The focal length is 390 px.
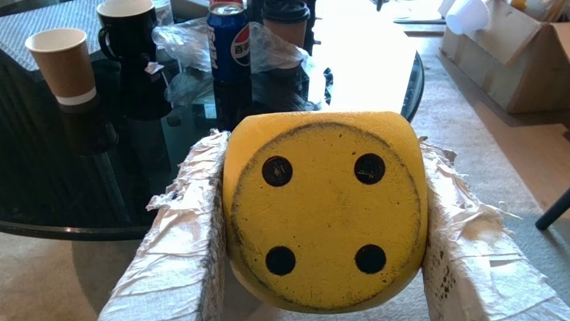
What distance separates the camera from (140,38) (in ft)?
2.17

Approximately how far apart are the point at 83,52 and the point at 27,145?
0.509ft

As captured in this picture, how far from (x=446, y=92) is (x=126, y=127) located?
1273 millimetres

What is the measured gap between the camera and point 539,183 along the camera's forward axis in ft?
3.71

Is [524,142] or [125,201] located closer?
[125,201]

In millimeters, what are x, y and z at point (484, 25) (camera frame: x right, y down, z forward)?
(682, -459, 1358)

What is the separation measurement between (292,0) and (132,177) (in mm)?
418

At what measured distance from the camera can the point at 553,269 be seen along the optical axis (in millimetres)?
909

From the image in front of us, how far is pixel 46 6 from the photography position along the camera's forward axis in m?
0.92

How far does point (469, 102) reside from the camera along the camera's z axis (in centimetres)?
145.9

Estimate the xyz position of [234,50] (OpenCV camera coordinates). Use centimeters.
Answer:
(-8.1, -17.1, 62.7)

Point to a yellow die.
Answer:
(325, 211)

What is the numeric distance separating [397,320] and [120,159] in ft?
2.05

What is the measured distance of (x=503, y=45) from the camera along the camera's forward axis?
130.5 cm

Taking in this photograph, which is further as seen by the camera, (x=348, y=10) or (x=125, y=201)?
(x=348, y=10)

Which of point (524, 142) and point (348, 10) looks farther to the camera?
point (524, 142)

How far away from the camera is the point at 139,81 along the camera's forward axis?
0.68 meters

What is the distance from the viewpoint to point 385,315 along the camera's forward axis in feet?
2.66
